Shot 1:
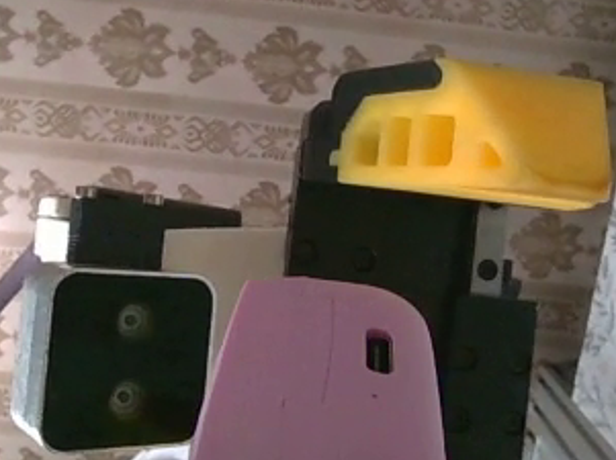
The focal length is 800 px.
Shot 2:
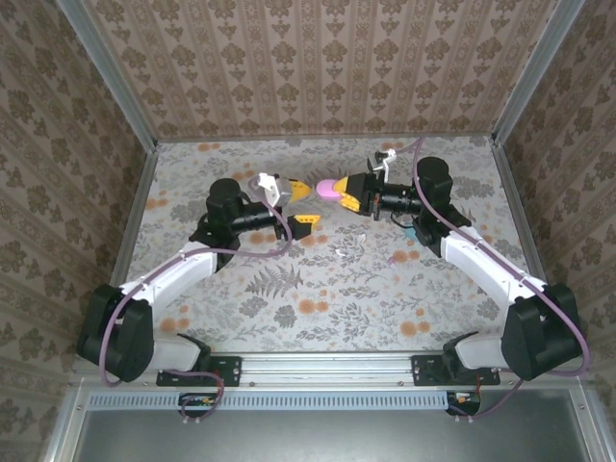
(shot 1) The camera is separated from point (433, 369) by nine centimetres.
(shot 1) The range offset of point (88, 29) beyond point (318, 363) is sixty centimetres.
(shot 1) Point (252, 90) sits seventy-two centimetres from the camera.
